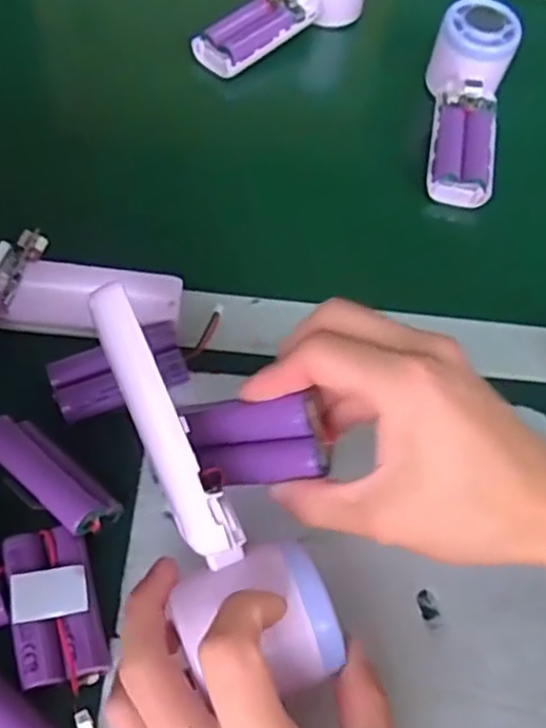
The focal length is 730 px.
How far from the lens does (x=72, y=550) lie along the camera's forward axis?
0.311m

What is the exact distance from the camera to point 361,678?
0.842 ft

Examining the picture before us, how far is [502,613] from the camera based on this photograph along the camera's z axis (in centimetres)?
32.8

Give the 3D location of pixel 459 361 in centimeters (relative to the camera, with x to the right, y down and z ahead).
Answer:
(6.7, 0.0, 26.3)

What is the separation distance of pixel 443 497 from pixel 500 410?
39mm

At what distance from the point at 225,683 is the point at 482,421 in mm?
124

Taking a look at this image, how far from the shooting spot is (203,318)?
1.347 ft

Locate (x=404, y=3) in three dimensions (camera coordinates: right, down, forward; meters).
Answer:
(0.141, -0.386, 0.820)

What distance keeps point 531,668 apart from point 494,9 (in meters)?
0.450

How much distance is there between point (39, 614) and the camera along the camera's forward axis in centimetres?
29.1

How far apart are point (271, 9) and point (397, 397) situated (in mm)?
429

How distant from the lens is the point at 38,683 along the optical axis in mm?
280

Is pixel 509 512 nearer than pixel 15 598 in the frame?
Yes

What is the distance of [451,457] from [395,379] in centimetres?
3.4

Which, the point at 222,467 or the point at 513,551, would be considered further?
the point at 222,467

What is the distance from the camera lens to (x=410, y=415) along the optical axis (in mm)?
249

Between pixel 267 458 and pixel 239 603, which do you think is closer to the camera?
pixel 239 603

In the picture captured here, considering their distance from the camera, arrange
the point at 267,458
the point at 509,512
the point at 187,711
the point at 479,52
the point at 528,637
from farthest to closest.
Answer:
the point at 479,52
the point at 528,637
the point at 267,458
the point at 509,512
the point at 187,711

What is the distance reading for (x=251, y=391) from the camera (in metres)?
0.286

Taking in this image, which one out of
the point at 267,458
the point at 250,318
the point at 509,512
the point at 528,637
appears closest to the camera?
the point at 509,512

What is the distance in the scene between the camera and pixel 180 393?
1.179 feet

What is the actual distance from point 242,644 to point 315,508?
0.069 metres

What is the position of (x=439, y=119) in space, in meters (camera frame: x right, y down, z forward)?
(0.116, -0.170, 0.528)
